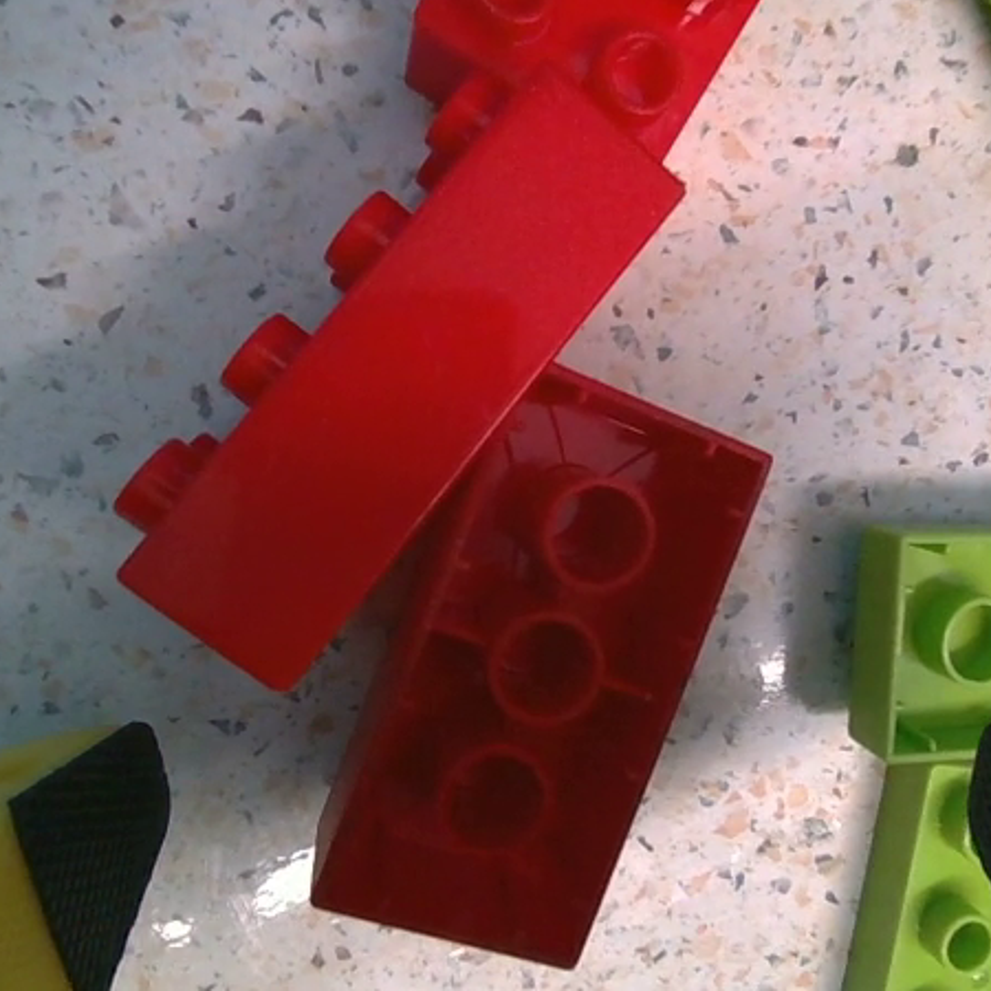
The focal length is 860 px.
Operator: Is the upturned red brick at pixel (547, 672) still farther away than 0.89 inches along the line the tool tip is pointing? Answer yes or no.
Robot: no
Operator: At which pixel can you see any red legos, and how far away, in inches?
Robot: (406, 375), 3.2 inches
